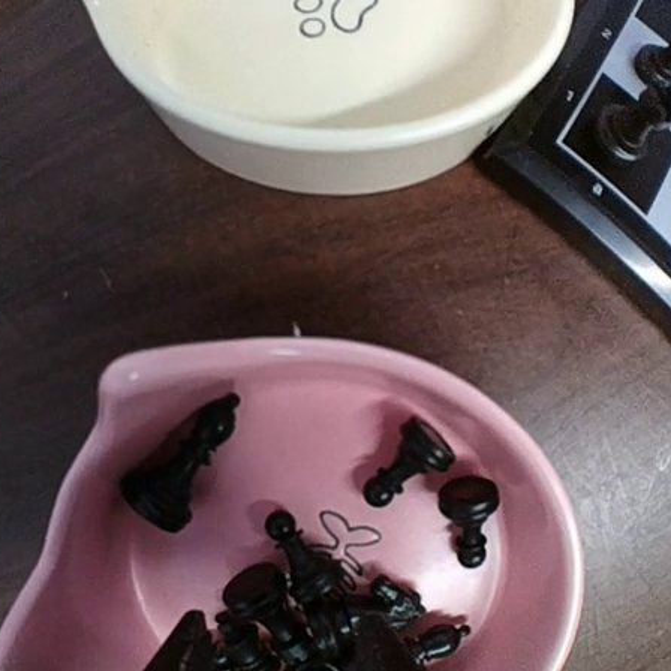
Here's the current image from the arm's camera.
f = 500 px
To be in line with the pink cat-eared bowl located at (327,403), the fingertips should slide 1 cm to the right.
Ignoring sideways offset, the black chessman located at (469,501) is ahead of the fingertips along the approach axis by 3 cm.
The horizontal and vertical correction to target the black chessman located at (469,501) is 4 cm to the right and 1 cm up.
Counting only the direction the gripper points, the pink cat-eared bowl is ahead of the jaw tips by 5 cm.
